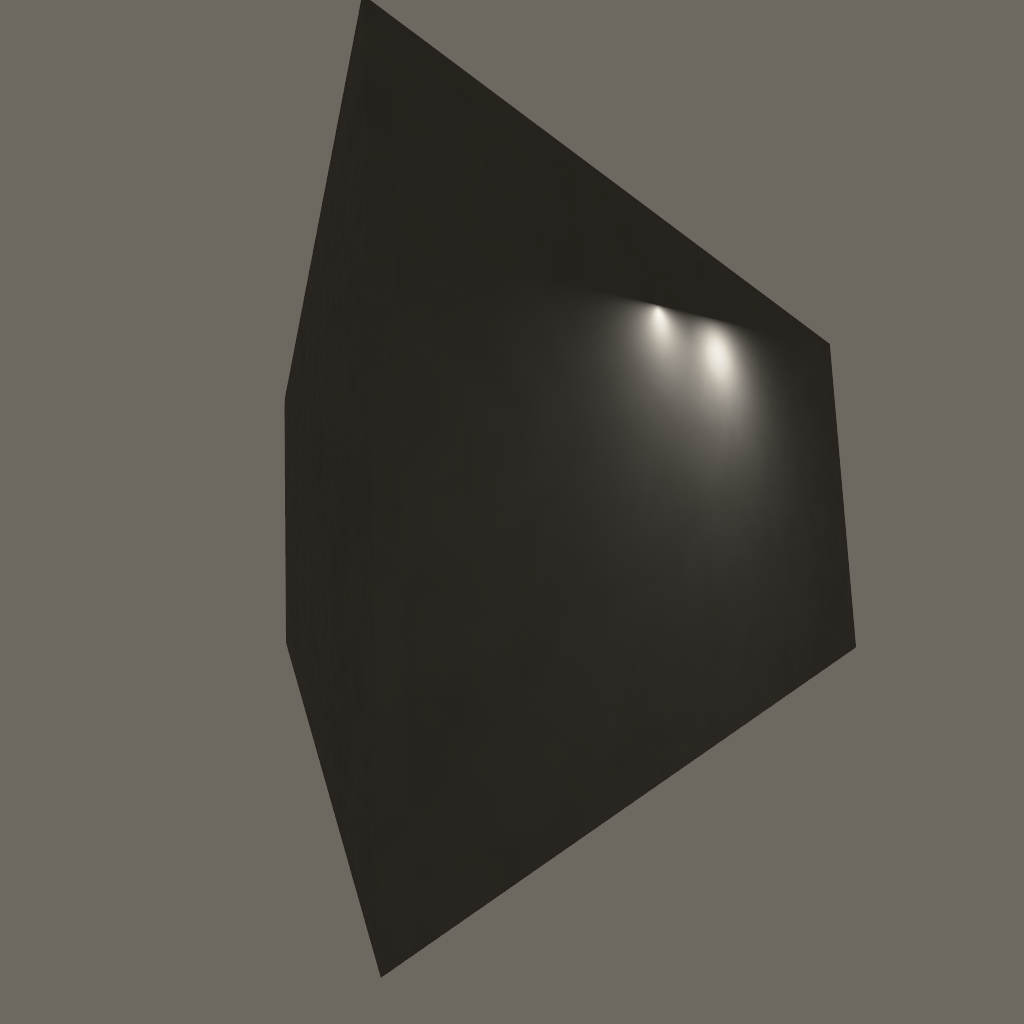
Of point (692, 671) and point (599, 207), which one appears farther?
point (692, 671)

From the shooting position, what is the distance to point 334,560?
4.264 feet

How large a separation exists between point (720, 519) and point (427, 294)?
1587 mm

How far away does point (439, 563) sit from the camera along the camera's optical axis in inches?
37.80

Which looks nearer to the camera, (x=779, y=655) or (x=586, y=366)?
(x=586, y=366)

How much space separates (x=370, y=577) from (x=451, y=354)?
2.061ft

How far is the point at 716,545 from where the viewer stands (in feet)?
5.73

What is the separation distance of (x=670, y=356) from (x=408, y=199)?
117.8cm

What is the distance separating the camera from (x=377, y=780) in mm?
842

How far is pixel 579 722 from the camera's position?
47.03 inches

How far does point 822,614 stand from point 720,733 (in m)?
1.41

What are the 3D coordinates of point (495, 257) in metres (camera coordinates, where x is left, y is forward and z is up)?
(0.050, 1.127, 0.773)

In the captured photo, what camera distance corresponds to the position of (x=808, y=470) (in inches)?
97.76

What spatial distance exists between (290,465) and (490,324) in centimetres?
257.9

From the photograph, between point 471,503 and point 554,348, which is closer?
point 471,503

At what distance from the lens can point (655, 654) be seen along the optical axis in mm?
1437

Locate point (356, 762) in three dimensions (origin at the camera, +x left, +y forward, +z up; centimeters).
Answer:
(42.6, 101.6, -68.6)

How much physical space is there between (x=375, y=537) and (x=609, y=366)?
105.5 centimetres

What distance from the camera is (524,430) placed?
114.6cm

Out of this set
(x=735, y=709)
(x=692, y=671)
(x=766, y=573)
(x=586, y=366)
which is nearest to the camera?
(x=586, y=366)

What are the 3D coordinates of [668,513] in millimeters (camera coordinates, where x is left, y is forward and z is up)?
(-652, 1547, -6)

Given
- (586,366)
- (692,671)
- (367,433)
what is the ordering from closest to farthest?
1. (367,433)
2. (586,366)
3. (692,671)

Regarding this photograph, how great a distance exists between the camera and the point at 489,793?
99.8 cm
